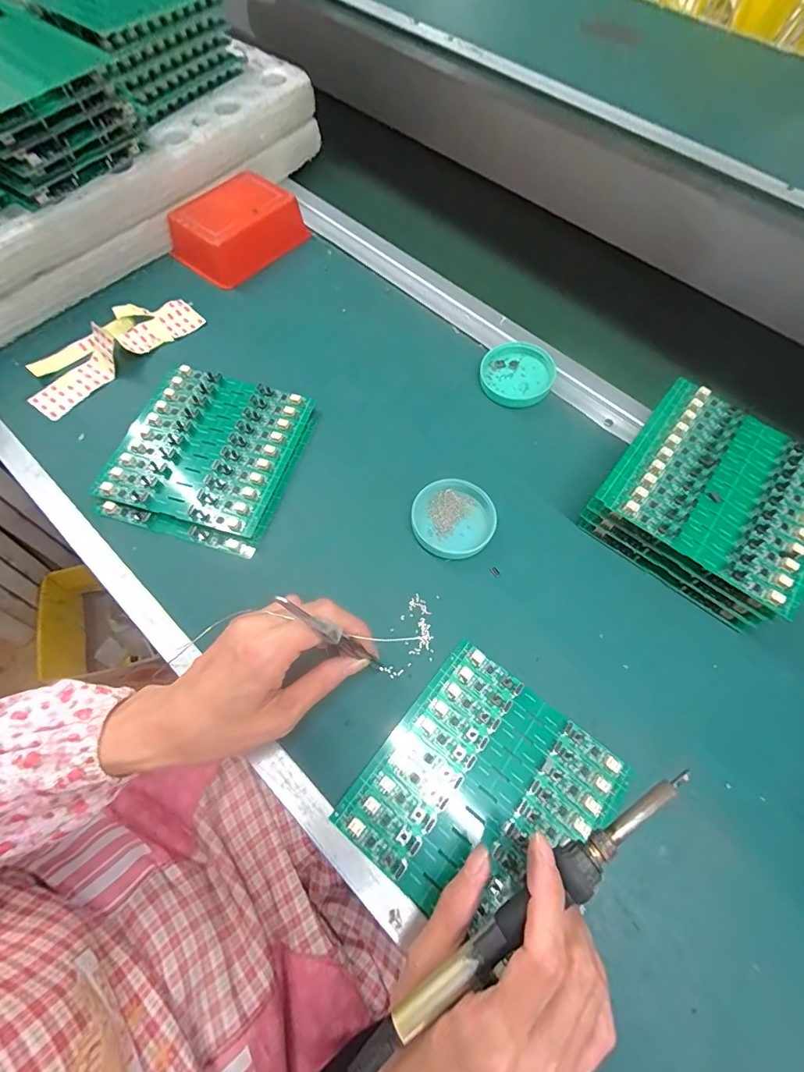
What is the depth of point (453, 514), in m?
0.345
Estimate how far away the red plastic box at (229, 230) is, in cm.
48.1
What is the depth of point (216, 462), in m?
0.363
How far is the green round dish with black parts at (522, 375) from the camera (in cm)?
42.0
